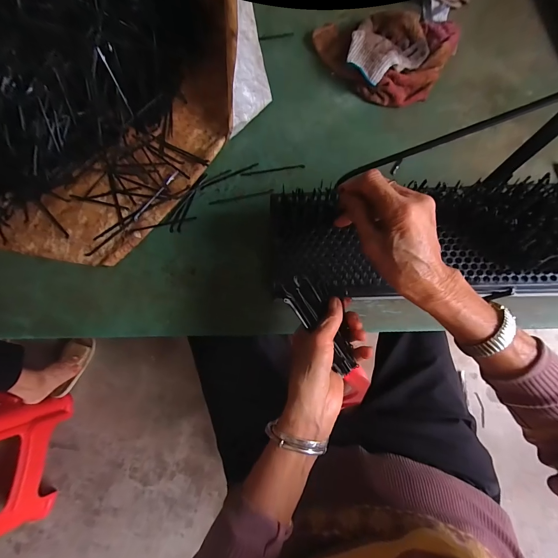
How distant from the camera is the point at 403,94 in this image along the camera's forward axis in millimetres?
529

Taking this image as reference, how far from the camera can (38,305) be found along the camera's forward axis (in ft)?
1.592

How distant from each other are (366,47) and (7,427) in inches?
49.43

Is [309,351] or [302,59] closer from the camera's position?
[309,351]

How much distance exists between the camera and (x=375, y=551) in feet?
0.851

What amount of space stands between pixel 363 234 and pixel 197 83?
47.5 centimetres

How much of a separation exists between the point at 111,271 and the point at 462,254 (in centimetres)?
52.3

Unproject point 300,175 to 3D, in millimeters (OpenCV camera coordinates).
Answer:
(38, -183, 526)

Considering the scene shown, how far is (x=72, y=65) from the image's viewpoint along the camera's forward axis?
0.468 m

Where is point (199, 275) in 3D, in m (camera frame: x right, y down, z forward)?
(-0.129, -0.006, 0.482)

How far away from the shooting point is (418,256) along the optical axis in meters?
0.258

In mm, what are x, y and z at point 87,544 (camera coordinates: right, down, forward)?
(-581, 806, 895)

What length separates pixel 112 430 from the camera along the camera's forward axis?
100.5 centimetres

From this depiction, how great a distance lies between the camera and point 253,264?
1.684ft

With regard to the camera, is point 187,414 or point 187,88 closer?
point 187,88

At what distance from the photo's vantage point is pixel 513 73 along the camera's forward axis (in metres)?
0.541

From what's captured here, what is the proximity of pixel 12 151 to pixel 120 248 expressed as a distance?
0.258 m

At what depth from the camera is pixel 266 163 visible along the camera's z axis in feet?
1.723

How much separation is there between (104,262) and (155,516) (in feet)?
2.973

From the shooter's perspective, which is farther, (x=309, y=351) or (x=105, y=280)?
(x=105, y=280)

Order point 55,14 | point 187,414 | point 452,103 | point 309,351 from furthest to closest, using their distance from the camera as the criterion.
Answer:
1. point 187,414
2. point 452,103
3. point 55,14
4. point 309,351

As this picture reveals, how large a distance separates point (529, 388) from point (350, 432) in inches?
9.65

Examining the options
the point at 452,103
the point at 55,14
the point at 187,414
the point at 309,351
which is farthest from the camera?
the point at 187,414
